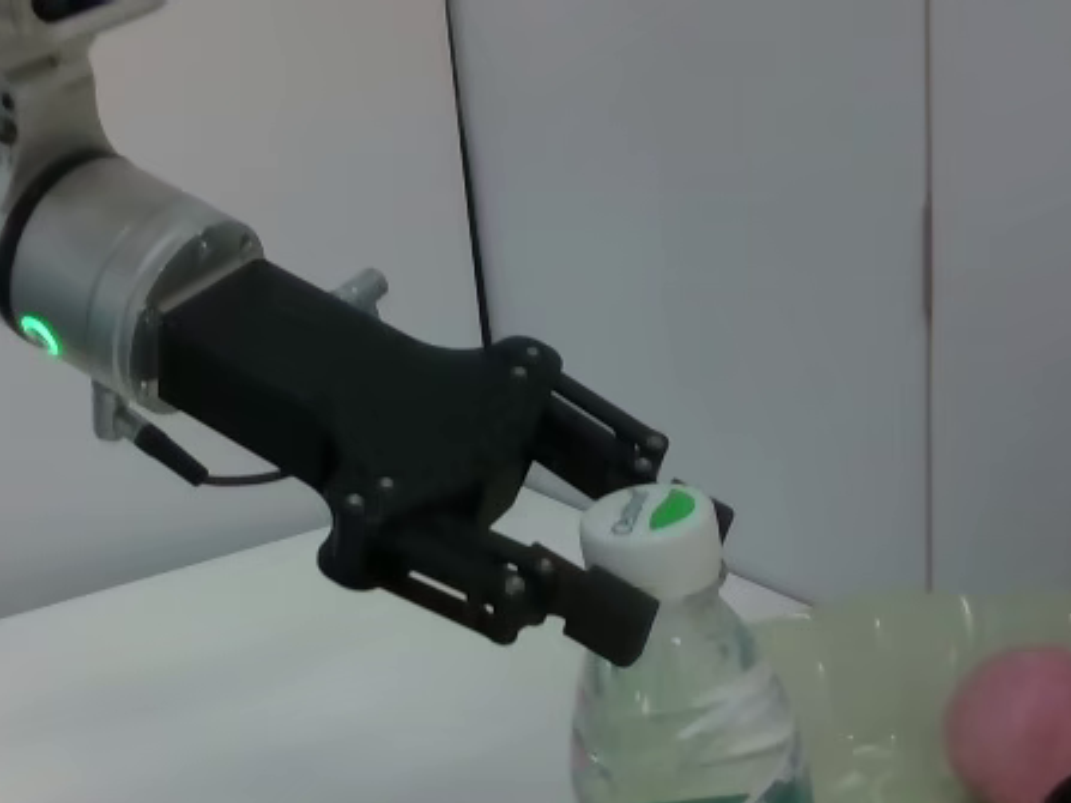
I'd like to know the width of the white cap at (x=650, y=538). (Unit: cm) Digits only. 3.4
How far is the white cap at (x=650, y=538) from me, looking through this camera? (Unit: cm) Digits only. 35.9
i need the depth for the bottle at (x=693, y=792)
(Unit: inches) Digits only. 14.7
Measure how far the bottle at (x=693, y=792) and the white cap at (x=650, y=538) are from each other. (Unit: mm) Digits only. 68
